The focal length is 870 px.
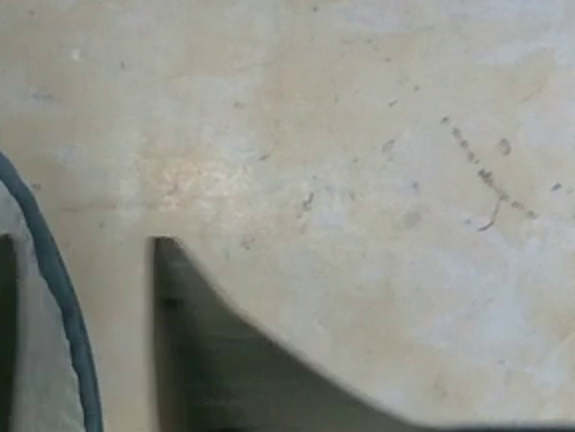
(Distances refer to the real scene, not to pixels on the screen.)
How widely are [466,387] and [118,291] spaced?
0.085 m

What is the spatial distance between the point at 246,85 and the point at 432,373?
0.080m

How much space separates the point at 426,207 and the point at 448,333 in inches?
1.19

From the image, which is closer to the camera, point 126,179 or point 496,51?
point 126,179

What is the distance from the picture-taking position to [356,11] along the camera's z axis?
19.3cm

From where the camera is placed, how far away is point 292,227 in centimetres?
19.8

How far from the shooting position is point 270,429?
7.5cm

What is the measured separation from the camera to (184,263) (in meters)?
0.133

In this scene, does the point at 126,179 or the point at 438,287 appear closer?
the point at 126,179

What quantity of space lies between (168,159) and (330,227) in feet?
0.131

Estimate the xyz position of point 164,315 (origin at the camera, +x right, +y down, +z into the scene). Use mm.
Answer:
(-16, 13, 112)

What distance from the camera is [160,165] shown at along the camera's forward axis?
0.186 meters

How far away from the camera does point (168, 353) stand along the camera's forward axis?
0.361ft

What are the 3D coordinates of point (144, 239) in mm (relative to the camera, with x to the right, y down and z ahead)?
(-31, 5, 188)

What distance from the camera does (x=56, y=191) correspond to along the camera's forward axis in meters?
0.180

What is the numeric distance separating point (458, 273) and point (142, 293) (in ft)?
0.239

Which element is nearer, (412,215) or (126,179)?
(126,179)

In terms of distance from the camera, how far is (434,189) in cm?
20.6

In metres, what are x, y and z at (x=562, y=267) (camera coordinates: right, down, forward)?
(0.061, 0.011, 0.220)

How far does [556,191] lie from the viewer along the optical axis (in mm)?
216

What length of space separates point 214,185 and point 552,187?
0.079 m
